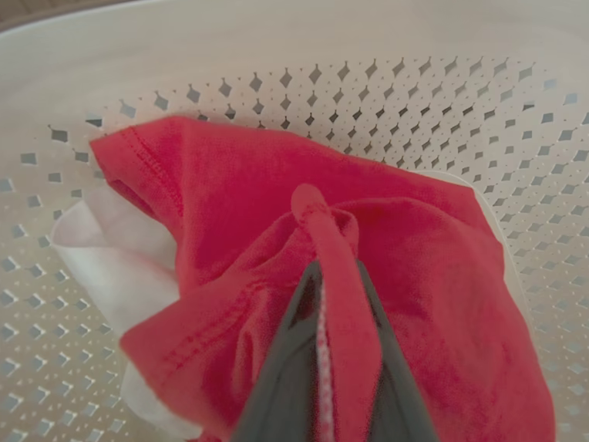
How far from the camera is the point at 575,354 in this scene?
0.500ft

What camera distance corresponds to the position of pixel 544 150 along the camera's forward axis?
0.145 meters

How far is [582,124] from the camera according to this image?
0.128m

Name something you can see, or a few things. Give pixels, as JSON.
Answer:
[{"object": "clothes", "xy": [442, 271]}, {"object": "basket", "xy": [334, 25]}]

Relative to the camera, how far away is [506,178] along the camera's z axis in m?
0.166
